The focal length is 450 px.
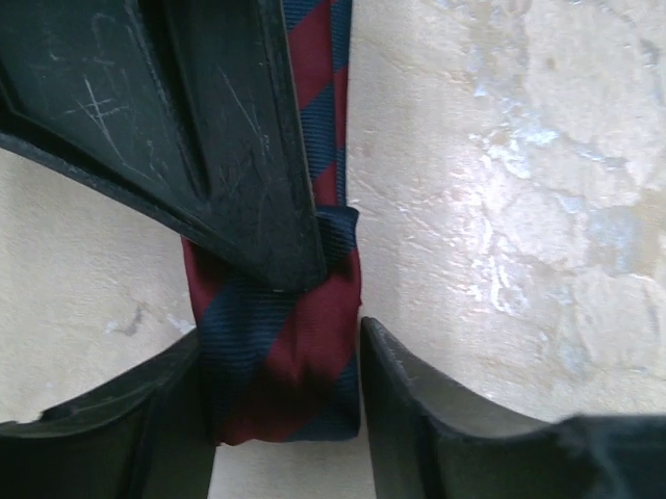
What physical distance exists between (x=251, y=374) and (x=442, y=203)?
0.292 feet

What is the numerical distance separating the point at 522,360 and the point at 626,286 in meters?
0.045

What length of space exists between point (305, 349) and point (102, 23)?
0.081 m

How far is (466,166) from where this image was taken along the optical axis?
16.0 cm

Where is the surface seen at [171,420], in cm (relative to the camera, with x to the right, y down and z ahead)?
(-3.1, 3.2, 8.4)

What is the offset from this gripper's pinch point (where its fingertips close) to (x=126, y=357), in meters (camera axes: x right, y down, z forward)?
(-0.058, 0.012, 0.003)

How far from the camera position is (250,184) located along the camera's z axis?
9.3cm

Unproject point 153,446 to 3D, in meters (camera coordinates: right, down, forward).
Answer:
(-0.030, 0.033, 0.074)

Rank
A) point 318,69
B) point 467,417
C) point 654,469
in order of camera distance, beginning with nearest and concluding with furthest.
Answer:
point 654,469, point 467,417, point 318,69

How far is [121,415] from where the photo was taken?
0.070 metres

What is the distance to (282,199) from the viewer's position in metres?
0.096

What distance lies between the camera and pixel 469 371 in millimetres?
155

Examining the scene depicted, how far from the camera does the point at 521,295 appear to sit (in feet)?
0.517

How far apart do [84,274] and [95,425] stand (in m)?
0.105

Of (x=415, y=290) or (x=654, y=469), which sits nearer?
(x=654, y=469)

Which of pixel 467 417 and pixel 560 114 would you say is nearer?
pixel 467 417

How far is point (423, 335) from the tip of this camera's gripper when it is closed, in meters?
0.044

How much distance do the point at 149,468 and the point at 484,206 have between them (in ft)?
0.428

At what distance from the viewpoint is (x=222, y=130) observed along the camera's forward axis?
8.7 cm

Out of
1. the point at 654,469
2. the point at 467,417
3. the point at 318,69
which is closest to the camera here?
the point at 654,469

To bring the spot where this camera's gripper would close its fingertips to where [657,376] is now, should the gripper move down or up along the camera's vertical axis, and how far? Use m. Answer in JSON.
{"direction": "down", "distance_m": 0.019}

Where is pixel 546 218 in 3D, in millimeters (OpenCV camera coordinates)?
(75, -11, 160)

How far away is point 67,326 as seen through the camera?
0.150 metres

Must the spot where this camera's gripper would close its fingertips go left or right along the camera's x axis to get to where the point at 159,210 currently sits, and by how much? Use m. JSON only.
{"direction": "left", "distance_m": 0.025}

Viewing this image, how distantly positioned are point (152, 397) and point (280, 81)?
61 mm

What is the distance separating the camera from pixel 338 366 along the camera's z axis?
115 mm

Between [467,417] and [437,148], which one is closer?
[467,417]
